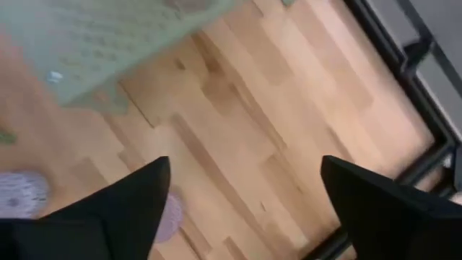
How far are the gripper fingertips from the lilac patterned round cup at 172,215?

~0.211 m

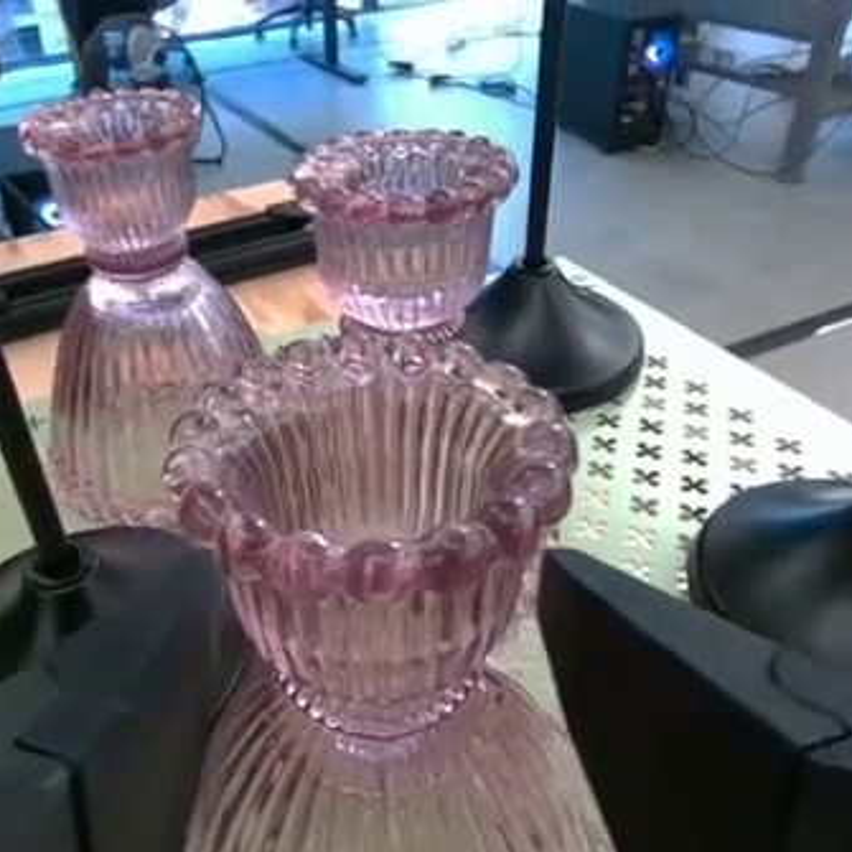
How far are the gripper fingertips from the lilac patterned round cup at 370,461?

~0.023 m

